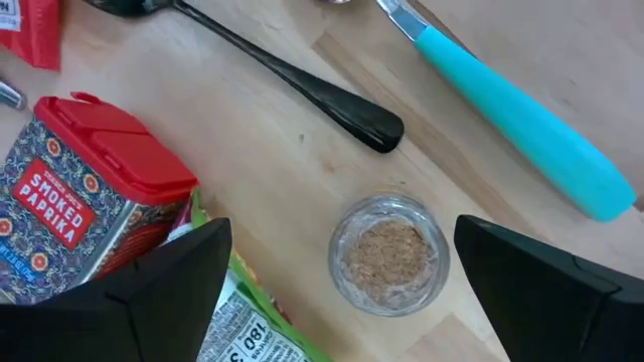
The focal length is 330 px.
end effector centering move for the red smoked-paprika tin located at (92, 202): Left 10.2 cm, then up 0.1 cm.
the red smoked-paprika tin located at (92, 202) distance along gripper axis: 2.3 cm.
